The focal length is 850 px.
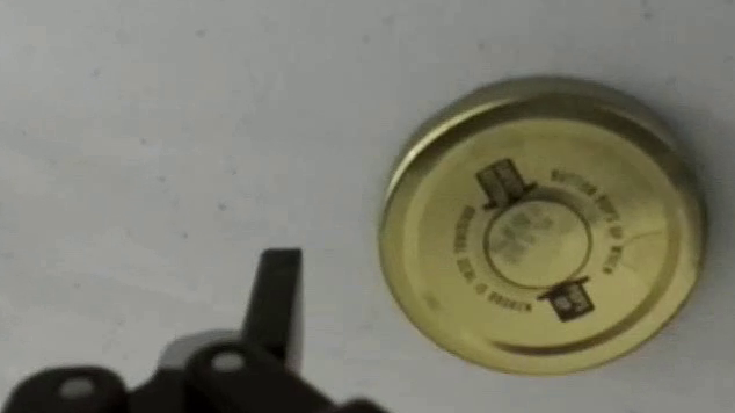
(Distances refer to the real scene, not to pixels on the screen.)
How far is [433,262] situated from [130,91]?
7.4 centimetres

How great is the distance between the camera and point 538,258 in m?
0.18

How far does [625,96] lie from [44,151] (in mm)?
125

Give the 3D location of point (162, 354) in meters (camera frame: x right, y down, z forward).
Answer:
(-0.047, 0.034, 0.197)

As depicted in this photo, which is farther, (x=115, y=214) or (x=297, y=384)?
(x=115, y=214)

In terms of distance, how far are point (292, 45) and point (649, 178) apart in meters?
0.08

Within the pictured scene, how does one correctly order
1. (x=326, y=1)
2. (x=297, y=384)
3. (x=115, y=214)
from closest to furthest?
1. (x=297, y=384)
2. (x=326, y=1)
3. (x=115, y=214)

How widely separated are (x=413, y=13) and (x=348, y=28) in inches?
0.53

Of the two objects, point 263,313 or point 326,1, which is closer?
point 263,313

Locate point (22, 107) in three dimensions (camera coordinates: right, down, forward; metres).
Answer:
(-0.075, -0.022, 0.186)

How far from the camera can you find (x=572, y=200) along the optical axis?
17.3 cm

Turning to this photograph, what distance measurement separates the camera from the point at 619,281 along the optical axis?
18.0 centimetres

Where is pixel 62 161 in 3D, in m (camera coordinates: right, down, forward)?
(-0.068, -0.010, 0.191)

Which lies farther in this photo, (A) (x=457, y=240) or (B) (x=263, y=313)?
(A) (x=457, y=240)

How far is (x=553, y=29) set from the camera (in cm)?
16.6

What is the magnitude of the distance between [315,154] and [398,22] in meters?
0.03

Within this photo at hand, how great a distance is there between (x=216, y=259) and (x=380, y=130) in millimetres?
51

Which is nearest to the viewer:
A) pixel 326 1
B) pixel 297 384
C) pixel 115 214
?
pixel 297 384

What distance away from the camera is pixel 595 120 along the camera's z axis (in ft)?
0.55

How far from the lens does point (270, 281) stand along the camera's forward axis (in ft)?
0.46

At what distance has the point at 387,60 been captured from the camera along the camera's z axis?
17.2cm

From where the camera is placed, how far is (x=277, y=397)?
107mm

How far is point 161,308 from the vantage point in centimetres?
20.6
